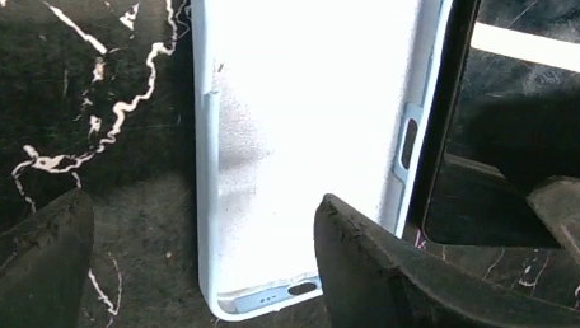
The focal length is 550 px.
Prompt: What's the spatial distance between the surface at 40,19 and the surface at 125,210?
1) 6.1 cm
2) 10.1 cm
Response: 1

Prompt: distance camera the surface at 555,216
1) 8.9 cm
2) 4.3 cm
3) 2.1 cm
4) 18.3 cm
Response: 4

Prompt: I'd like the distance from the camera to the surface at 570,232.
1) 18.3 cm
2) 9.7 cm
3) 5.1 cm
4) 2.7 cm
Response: 1

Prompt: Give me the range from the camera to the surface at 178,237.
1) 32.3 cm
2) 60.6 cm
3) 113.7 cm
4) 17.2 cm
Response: 4

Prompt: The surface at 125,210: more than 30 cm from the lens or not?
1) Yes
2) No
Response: 2

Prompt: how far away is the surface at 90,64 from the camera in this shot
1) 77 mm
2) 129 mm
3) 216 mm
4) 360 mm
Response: 2

